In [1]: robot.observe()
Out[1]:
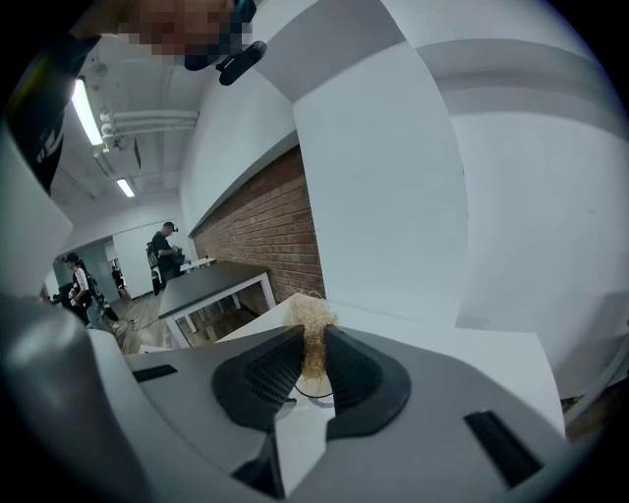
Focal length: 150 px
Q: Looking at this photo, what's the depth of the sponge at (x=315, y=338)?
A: It's roughly 10.5 centimetres from the lens.
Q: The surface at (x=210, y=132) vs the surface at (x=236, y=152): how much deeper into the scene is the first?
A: The gap is 21.4 centimetres.
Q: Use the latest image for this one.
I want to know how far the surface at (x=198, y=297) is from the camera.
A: Approximately 75.0 centimetres.
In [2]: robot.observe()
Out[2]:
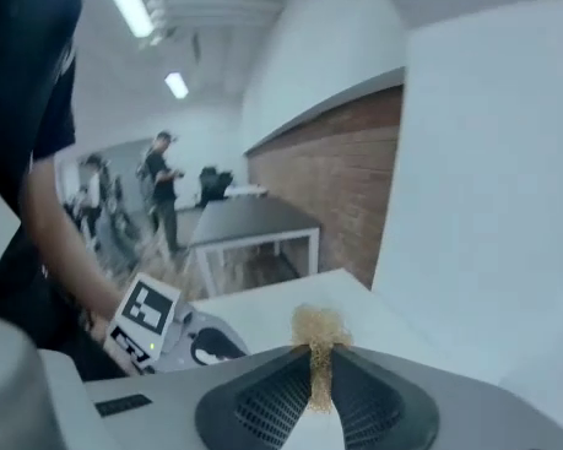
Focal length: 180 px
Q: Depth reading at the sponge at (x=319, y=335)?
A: Its depth is about 10.3 centimetres.
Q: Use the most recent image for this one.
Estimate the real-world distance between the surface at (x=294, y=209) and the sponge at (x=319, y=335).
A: They're about 143.8 centimetres apart.
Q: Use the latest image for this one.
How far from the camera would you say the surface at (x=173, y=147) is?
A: About 409.5 centimetres.
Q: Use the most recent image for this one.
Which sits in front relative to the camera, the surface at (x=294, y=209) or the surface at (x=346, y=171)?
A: The surface at (x=346, y=171) is closer.
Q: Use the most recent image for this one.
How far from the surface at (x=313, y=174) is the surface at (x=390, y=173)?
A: approx 66.7 centimetres
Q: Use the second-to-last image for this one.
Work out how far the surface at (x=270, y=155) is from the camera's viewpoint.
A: It's roughly 62.1 centimetres from the lens.
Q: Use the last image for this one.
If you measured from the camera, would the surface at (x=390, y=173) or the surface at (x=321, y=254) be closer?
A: The surface at (x=390, y=173) is in front.
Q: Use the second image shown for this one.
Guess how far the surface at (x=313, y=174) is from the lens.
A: About 121.7 centimetres.
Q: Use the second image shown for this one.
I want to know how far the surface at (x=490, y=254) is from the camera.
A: 17.6 centimetres or so.
